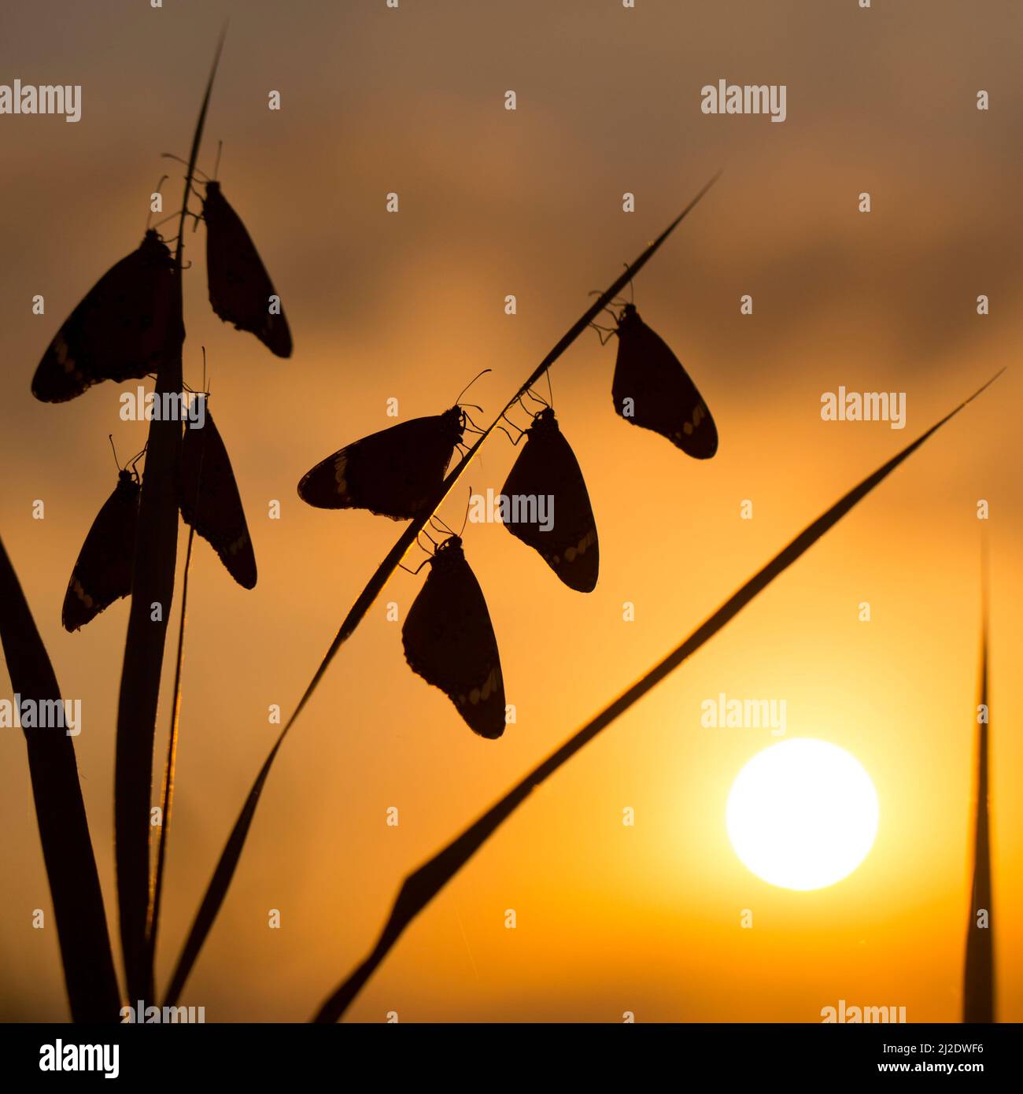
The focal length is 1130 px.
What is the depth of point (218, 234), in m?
0.194
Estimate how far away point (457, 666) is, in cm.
20.6
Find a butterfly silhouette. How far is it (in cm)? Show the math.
Position in the image: (456, 640)
Edges: (437, 548), (482, 737)
Size in pixels = √((482 − 437)² + (737 − 548)²) = 194 px
True size ≈ 3.6 cm
Depth = focal length × true size ÷ size in pixels = 1130 × 3.6 ÷ 194 = 21.0 cm
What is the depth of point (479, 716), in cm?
19.9
